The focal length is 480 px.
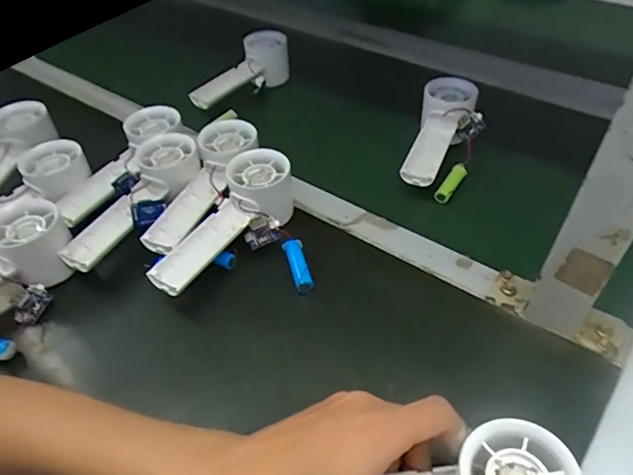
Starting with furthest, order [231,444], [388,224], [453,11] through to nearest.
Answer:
[453,11], [388,224], [231,444]

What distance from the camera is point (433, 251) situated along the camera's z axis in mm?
430

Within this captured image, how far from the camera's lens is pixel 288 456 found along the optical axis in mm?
240

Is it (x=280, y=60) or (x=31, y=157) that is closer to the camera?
(x=31, y=157)

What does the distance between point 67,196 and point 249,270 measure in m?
0.200

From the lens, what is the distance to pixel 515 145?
57.6 cm

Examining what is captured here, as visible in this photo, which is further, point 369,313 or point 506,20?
point 506,20

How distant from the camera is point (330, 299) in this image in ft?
1.326

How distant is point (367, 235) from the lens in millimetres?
450

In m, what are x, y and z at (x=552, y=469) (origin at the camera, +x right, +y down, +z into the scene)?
(0.122, 0.120, 0.249)

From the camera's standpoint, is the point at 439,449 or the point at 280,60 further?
the point at 280,60

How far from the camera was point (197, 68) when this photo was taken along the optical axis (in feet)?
1.995

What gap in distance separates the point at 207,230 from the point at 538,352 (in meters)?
0.285

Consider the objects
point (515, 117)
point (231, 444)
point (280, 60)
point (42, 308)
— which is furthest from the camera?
point (280, 60)

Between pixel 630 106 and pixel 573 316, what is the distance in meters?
0.162

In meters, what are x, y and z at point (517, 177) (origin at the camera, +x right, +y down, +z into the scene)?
(0.251, -0.074, 0.601)

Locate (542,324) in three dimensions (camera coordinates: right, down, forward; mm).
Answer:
(172, 66, 366)

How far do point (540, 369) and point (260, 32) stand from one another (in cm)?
56.8

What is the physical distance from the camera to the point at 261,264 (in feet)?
1.372

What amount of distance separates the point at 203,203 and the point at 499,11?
3.910ft

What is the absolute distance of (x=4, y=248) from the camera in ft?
1.268

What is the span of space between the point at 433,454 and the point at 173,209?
11.46 inches

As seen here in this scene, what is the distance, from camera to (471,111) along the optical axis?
1.746 feet
